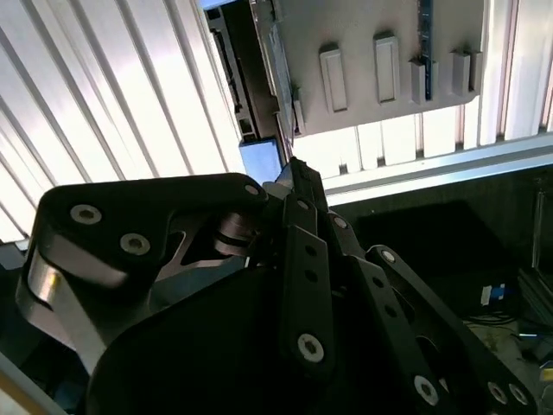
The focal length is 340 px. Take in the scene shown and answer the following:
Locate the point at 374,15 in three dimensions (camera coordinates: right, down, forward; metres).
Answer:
(0.081, -0.155, 0.278)

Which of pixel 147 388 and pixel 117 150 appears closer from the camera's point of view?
pixel 147 388

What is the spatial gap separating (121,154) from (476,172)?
377 millimetres

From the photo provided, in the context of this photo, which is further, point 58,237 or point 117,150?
point 117,150

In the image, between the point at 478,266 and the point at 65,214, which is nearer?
the point at 65,214

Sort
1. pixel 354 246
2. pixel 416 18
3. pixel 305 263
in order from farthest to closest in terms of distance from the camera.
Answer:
pixel 416 18 > pixel 354 246 > pixel 305 263

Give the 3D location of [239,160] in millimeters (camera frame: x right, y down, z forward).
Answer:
(-38, -47, 363)

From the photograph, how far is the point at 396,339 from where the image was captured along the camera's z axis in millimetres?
77

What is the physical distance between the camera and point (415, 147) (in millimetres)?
348

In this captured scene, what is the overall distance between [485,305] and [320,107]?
1114 millimetres

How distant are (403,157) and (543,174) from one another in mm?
1213

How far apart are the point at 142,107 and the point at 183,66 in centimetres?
6.0

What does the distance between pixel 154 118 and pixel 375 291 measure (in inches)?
12.21

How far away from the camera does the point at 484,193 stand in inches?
50.66

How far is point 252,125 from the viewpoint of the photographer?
0.181 meters

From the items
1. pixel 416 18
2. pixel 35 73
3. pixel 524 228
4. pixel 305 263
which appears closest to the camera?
pixel 305 263

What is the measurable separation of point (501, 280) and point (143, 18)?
3.896 ft

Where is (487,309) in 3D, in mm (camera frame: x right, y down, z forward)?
(709, 349, 1131)

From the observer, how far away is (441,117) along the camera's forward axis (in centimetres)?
33.0

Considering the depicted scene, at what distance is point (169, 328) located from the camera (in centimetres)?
6.5

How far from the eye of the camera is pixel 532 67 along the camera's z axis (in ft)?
0.996

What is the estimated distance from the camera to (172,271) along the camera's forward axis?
0.100 m

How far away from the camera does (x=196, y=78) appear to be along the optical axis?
0.319 meters
